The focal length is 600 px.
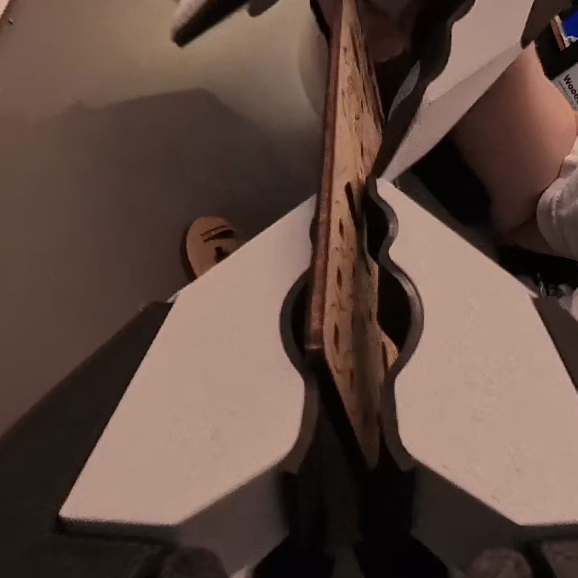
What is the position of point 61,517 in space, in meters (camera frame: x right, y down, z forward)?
(-0.024, 0.024, 0.071)

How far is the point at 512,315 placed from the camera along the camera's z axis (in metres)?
0.089

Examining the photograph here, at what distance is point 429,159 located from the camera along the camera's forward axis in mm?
369

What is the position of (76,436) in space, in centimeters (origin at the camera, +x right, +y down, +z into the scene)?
(-2.5, 1.8, 8.0)

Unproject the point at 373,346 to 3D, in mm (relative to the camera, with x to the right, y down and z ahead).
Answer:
(19, 11, 121)

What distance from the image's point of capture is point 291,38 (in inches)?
12.11

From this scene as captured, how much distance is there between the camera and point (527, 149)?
0.380 meters

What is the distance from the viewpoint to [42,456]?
7.8 cm

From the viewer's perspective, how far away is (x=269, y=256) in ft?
0.353

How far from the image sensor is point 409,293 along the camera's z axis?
96 mm

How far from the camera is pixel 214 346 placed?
9.0 cm

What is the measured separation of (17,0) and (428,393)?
0.170m

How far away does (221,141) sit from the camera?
0.230 meters
